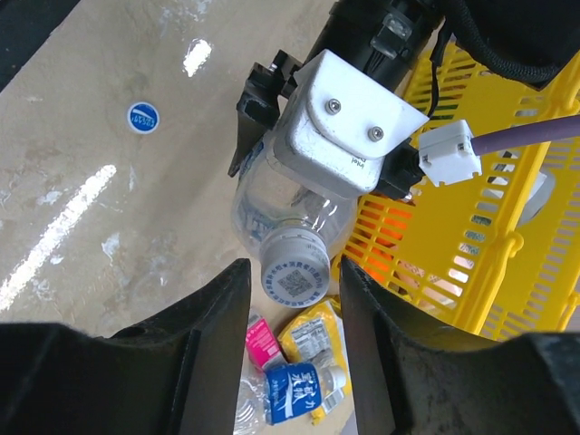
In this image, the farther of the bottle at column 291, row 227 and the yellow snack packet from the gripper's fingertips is the yellow snack packet.
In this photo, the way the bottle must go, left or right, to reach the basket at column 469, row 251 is right.
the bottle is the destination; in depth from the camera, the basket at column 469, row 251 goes closer
